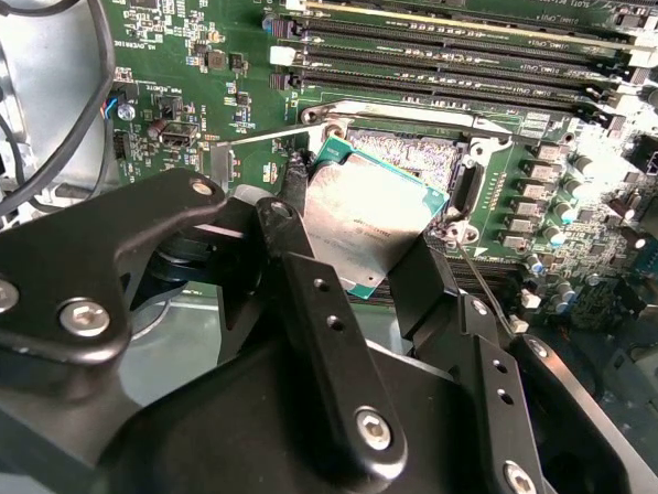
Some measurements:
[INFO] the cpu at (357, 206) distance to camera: 140 mm
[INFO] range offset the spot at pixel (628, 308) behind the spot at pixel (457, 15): 73 mm
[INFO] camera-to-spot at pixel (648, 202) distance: 230 mm
